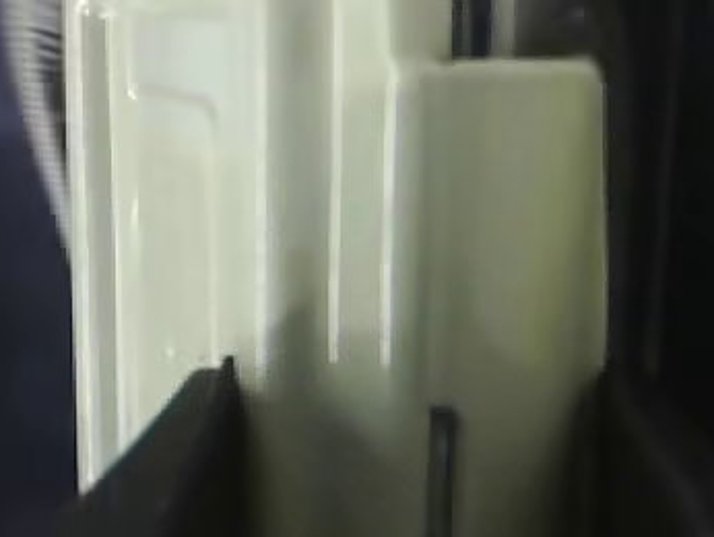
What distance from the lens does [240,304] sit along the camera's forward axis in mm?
108

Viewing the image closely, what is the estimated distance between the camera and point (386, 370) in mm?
96

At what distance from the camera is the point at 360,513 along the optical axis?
101mm

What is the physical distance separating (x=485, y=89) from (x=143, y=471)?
46 millimetres

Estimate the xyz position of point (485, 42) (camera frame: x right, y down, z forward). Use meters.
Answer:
(0.012, -0.021, 0.094)

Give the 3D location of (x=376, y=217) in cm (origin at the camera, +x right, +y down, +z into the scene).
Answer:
(0.2, -0.5, 9.5)

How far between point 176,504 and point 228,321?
2.8cm

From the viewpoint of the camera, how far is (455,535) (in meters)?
0.099

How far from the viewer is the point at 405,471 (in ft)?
0.319

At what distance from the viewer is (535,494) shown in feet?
0.326

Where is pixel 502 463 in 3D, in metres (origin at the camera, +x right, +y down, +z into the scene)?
(0.014, 0.019, 0.098)

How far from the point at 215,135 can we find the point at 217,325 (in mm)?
21

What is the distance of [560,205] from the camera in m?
0.095

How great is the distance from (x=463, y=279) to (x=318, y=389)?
19 millimetres

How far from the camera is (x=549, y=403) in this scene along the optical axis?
3.86 inches

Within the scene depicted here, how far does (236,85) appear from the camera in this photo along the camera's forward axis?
0.339 ft
